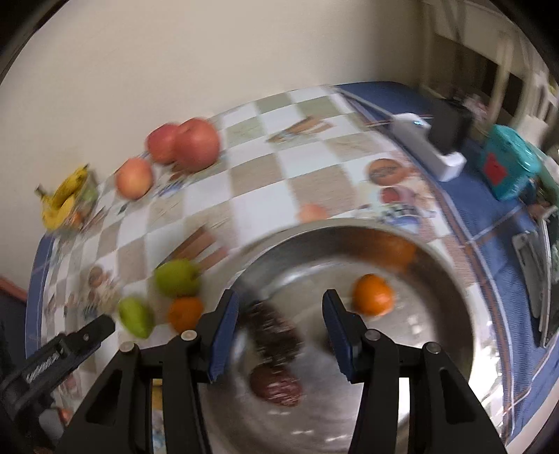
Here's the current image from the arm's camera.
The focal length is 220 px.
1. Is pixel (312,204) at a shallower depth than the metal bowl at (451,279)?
no
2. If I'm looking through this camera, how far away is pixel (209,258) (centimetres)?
22.3 cm
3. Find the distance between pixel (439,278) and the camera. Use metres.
0.144 m
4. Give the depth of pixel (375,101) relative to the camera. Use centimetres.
31.2 cm
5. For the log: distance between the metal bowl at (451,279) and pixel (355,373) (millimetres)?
139 mm
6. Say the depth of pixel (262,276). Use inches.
7.3 in
